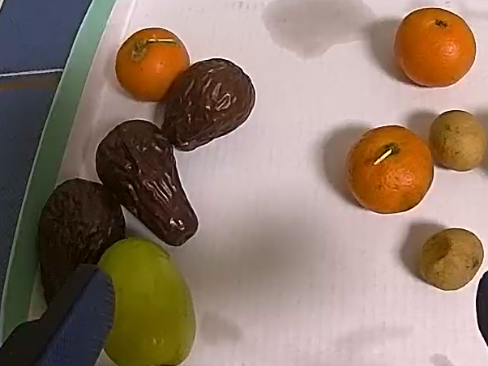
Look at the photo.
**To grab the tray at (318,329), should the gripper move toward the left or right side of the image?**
right

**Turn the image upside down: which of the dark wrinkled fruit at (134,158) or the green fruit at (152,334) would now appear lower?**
the dark wrinkled fruit

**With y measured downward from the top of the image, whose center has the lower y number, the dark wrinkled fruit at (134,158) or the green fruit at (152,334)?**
the dark wrinkled fruit

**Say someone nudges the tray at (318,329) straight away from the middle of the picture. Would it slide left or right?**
right

